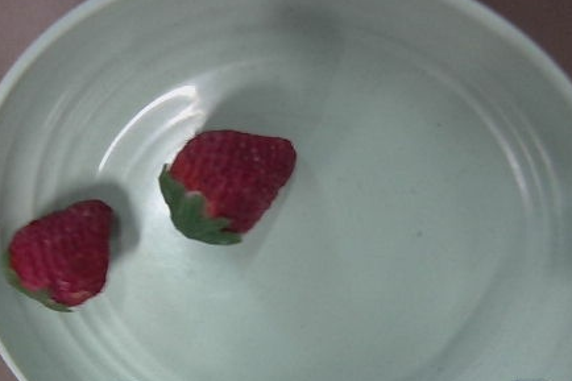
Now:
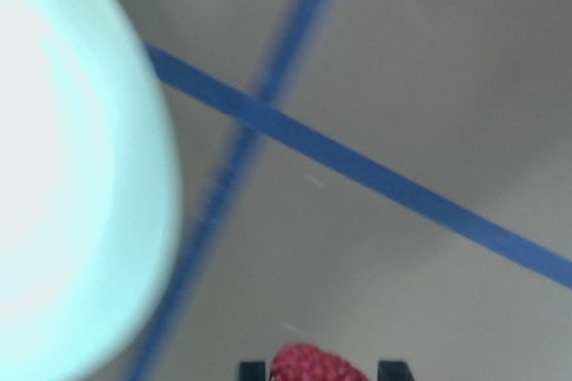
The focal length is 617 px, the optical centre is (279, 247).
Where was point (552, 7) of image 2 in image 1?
out of view
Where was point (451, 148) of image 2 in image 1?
out of view
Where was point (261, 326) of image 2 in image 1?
out of view
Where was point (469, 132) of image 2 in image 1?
out of view
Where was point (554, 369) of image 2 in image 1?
out of view
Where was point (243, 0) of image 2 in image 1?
out of view
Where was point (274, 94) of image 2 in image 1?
out of view
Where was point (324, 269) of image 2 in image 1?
out of view
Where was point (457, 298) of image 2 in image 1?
out of view
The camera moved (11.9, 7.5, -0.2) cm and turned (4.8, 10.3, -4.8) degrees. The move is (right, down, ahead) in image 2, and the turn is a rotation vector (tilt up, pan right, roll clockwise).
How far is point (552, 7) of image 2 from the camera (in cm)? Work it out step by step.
Same point in image 1: out of view, so can't triangulate
Depth ≈ 19.5 cm
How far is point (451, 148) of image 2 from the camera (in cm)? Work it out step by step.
Same point in image 1: out of view, so can't triangulate
Depth ≈ 21.6 cm
